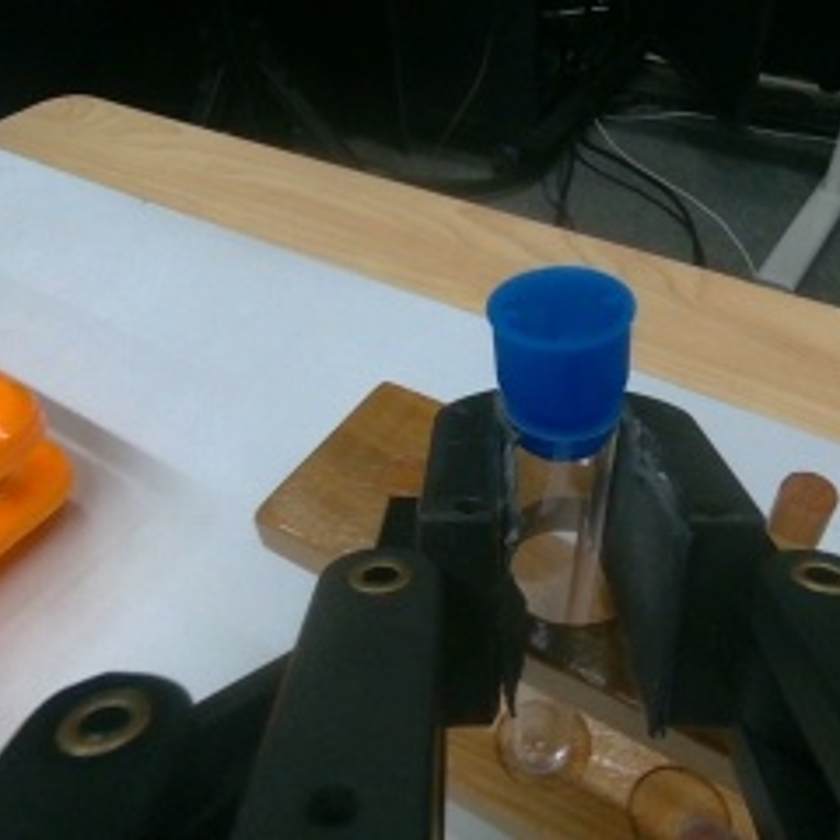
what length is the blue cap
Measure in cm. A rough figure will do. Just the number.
2

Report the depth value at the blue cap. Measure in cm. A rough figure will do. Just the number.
7

